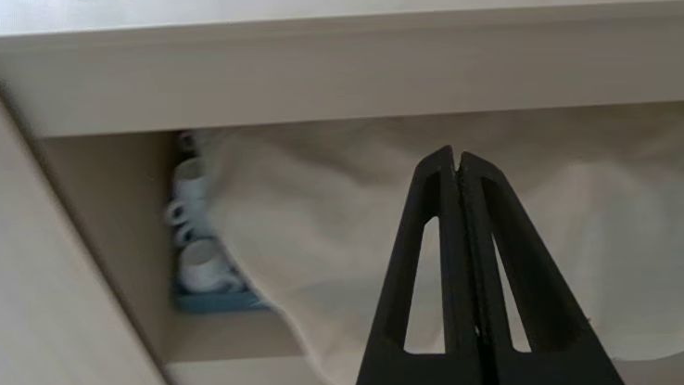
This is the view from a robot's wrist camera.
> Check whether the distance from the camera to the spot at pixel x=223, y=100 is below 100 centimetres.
yes
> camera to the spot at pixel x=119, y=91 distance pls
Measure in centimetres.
55.6 centimetres or so.
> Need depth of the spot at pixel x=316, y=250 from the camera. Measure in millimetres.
Roughly 823 millimetres.
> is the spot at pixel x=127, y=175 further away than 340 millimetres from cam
yes
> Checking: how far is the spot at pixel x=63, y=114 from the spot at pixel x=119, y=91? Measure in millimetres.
Estimated: 63 millimetres.
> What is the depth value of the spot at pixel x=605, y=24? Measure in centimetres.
The spot at pixel x=605, y=24 sits about 48.9 centimetres away.
